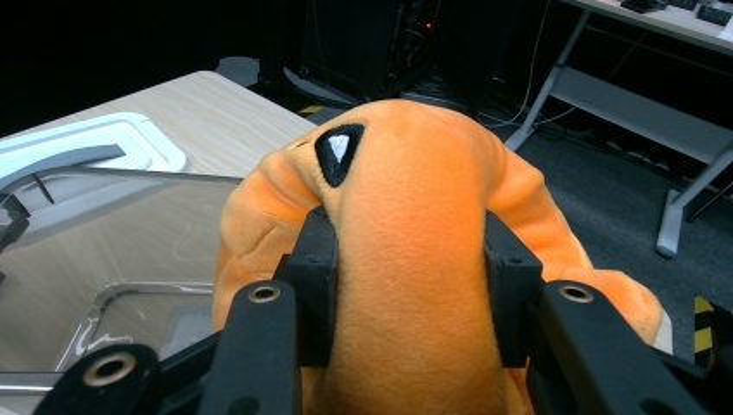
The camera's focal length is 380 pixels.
### How far is the surface at (441, 78) from me, looking through this camera?
224.1 centimetres

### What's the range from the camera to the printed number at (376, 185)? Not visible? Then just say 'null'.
null

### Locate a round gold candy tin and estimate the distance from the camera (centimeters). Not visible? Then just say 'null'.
null

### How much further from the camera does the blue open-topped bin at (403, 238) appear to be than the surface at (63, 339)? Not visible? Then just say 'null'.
null

### what is distance of the bin at (113, 249) to the camera
Not visible? Then just say 'null'.
38.6 centimetres

